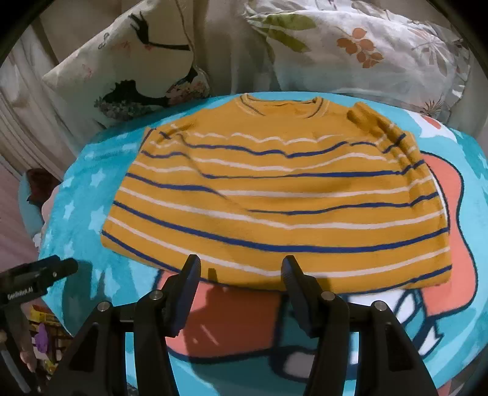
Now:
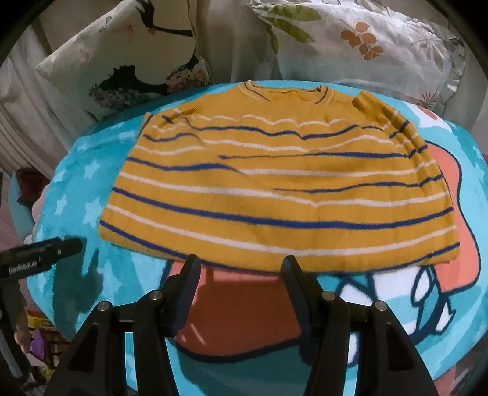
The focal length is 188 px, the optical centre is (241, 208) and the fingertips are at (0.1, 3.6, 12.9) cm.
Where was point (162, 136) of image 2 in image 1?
[158, 152]
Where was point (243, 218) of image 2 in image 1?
[221, 238]
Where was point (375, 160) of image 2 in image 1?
[362, 178]
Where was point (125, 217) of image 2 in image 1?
[122, 228]
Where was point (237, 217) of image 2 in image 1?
[215, 236]
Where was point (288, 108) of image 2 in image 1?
[280, 123]
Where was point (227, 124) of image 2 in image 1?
[217, 142]
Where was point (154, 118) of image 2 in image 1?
[153, 133]
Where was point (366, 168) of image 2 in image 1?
[351, 188]
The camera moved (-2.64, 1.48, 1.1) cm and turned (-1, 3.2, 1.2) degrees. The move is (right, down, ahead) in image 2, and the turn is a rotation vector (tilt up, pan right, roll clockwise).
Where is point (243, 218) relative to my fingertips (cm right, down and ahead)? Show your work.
Match in image 1: (221, 238)
Lens distortion: small
Without the rotation = (221, 238) rotated by (1, -3.2, -1.2) degrees = (211, 235)
Disparity in x = 211 − 243 = -32 px
Pixels from centre = 211 − 241 = -30 px
Depth = (focal length × move right − pixels from centre × move ahead) / disparity = (188 × (-2.64) − (-30) × 1.1) / (-32) = (-496.32 − (-33)) / (-32) = -463.32 / (-32) = 14.5 cm
Right of the camera = (x − centre x) × depth / focal length = (243 − 241) × 14.5 / 188 = 0.2 cm
Down from the camera = (y − centre y) × depth / focal length = (218 − 208) × 14.5 / 188 = 0.8 cm
From the fingertips = (right, down, depth) − fingertips = (0.2, 0.8, 14.5) − (0.1, 3.6, 12.9) = (0.1, -2.8, 1.6) cm
Between the fingers? no
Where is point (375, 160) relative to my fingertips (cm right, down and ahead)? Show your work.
Match in image 1: (362, 178)
Lens distortion: too large to triangulate
Depth ≈ 14.9 cm
Right of the camera ≈ 13.5 cm
Down from the camera ≈ -4.9 cm
From the fingertips = (right, down, depth) − fingertips = (13.5, -4.9, 14.9) − (0.1, 3.6, 12.9) = (13.4, -8.5, 2.0) cm
Between the fingers? no
